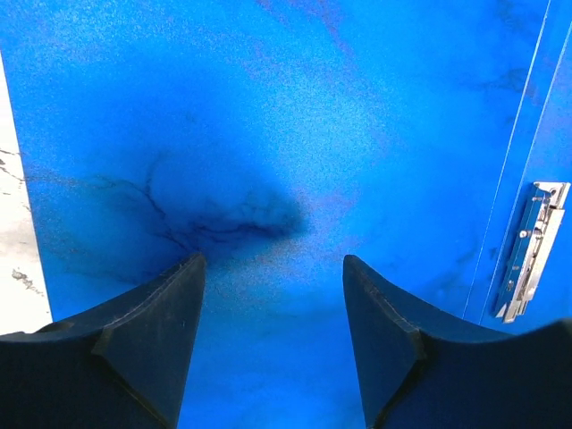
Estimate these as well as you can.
I'd like the distance from the camera to the white strip @ (24, 306). Report lengths in cm. Answer: 13.4
Figure out whether the white strip @ (24, 306) lies left or right of the hand. Answer: left
